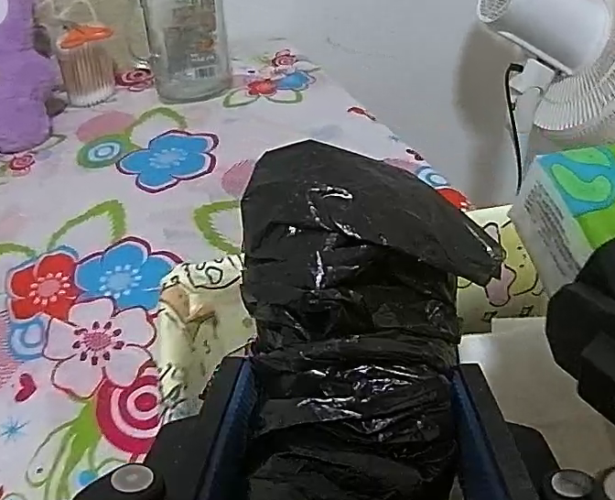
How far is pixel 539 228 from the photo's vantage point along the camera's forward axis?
0.13 meters

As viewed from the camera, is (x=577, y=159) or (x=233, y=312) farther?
(x=233, y=312)

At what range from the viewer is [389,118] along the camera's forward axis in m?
0.82

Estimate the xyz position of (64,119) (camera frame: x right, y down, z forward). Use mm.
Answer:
(-253, -132, 534)

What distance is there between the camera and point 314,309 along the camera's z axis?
10.4 cm

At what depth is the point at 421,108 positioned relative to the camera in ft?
2.73

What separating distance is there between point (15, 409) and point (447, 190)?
31.5 cm

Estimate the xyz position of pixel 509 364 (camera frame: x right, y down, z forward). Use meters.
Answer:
(0.065, 0.038, 0.172)

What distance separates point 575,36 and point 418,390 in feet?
2.19

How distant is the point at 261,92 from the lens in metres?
0.54

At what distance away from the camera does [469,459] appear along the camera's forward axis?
0.290 feet

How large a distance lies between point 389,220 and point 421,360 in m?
0.03

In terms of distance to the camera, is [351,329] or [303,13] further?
[303,13]

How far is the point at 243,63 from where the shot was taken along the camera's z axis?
604 millimetres

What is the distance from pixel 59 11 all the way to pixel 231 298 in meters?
0.53

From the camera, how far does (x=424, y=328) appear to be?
0.348 ft

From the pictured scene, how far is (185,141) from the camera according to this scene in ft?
1.55

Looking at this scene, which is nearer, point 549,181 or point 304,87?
point 549,181

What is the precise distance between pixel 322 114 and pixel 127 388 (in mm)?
312

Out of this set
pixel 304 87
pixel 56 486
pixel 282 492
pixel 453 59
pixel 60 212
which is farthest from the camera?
pixel 453 59

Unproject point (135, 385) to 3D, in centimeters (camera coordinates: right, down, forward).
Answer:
(-9.0, 7.1, 27.9)

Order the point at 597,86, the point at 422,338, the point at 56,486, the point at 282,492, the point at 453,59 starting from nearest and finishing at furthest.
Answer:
the point at 282,492, the point at 422,338, the point at 56,486, the point at 597,86, the point at 453,59

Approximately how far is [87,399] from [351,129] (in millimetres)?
309
